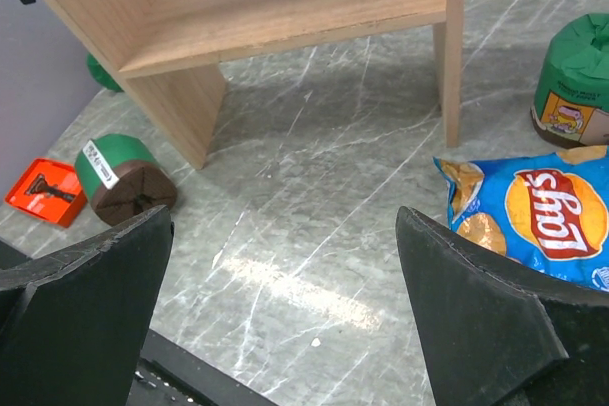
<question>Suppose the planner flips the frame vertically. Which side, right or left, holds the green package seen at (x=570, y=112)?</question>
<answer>right</answer>
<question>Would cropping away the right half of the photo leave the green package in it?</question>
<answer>no</answer>
